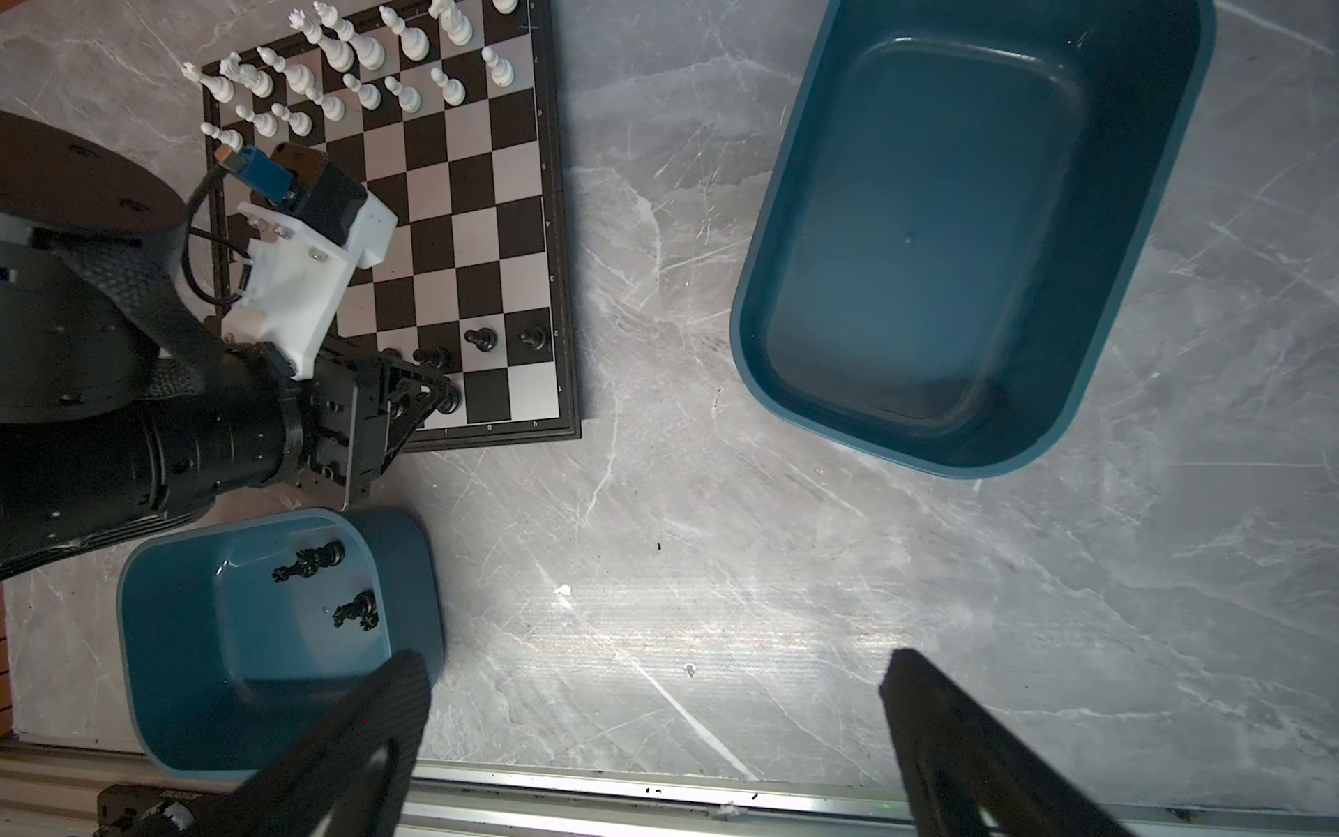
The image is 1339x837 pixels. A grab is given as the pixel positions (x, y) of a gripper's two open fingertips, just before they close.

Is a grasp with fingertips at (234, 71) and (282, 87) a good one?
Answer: Yes

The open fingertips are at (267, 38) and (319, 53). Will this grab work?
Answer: No

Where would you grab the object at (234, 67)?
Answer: [[242, 115], [272, 48]]

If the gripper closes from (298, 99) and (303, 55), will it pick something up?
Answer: Yes

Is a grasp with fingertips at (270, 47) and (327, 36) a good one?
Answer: No

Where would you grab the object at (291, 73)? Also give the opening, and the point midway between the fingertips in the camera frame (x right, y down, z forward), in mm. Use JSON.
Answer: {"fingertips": [[288, 100], [308, 56]], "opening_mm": 35, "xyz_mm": [-274, -236, 362]}

